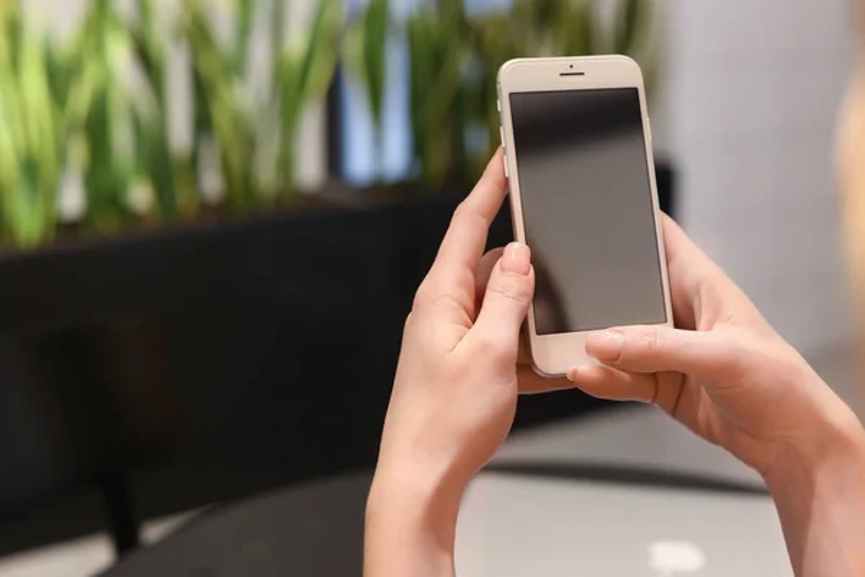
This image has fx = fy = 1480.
By what amount is the white smartphone located at [583, 201] deeper than the point at [441, 459]? Reply in plain English. The white smartphone located at [583, 201] is farther from the camera than the point at [441, 459] by 0.092 m.
Based on this photo, what's the distance between the white smartphone located at [583, 201] and the point at [440, 341]? Reply in plain English. The real-world distance between the white smartphone located at [583, 201] and the point at [440, 341] is approximately 0.114 m.
Please report the distance between the lens and the point at [440, 341]. Reply in plain English. The range from the camera to the point at [440, 341] is 0.574 m.
distance the point at [438, 459] and the point at [597, 261]
Reply in plain English. The distance separating the point at [438, 459] and the point at [597, 261] is roughly 0.138 m.
